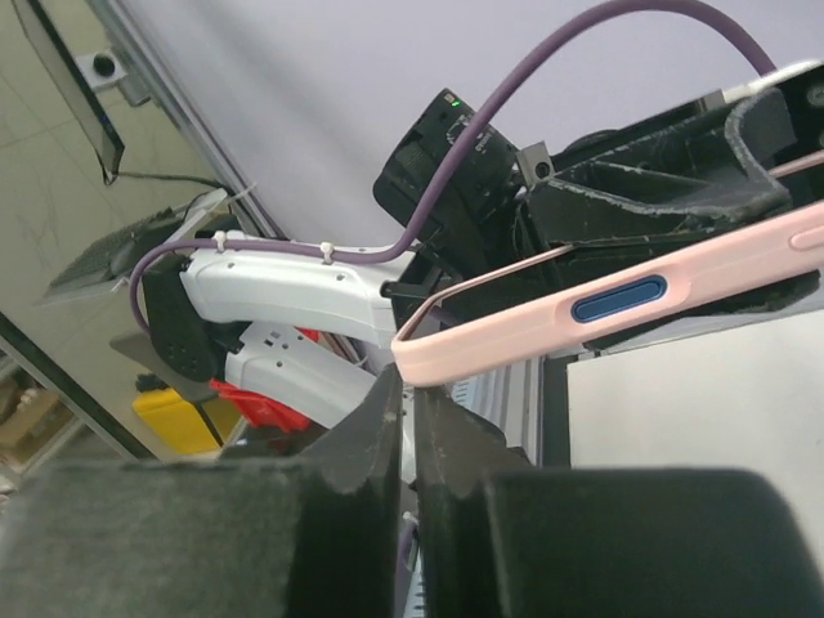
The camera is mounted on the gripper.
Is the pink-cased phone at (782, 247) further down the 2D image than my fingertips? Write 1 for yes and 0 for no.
0
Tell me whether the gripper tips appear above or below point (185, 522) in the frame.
above
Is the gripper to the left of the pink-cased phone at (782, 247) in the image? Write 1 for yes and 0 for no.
1
